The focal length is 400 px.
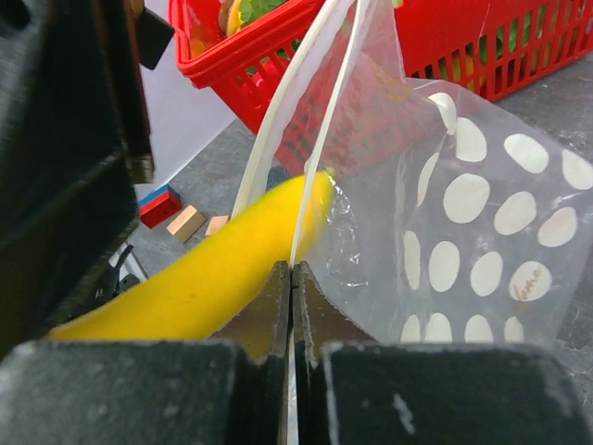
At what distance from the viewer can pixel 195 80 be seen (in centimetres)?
34.7

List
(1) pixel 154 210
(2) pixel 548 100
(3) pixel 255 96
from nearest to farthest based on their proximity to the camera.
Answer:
(3) pixel 255 96
(2) pixel 548 100
(1) pixel 154 210

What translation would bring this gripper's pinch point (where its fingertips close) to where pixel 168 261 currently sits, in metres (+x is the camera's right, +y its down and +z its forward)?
(-0.186, 0.040, 0.435)

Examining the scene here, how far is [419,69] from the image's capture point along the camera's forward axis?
413mm

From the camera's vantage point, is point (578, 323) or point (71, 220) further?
point (578, 323)

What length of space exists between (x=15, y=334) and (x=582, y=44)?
22.81 inches

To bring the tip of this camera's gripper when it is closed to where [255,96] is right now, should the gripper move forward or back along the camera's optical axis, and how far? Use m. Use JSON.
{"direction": "forward", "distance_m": 0.237}

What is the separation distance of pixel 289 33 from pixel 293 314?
29.8 centimetres

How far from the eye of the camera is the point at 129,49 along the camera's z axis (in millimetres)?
114

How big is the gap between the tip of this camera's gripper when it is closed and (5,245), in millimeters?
92

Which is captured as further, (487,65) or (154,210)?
(154,210)

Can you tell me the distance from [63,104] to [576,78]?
54.4 centimetres

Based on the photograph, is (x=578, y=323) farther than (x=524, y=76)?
No

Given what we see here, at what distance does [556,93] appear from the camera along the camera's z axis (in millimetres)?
459

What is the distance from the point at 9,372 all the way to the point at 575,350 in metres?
0.38

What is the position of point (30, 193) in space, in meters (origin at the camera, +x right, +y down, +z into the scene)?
(-0.058, -0.006, 0.086)

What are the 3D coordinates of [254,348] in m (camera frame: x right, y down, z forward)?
(-0.008, 0.023, 0.073)

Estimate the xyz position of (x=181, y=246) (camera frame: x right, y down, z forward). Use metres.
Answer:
(-0.170, 0.035, 0.591)

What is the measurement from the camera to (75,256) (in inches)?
4.17

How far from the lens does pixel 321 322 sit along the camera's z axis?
0.288 feet

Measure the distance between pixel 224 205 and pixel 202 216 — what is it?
0.04 meters

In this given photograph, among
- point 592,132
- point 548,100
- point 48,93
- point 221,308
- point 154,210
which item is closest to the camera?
point 48,93

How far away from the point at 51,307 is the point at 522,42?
484mm

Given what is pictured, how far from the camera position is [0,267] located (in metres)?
0.08

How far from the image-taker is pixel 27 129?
0.272 ft

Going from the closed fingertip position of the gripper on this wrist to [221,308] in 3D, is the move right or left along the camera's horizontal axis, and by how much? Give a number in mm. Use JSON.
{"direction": "left", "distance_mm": 23}

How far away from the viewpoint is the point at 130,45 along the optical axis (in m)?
0.11
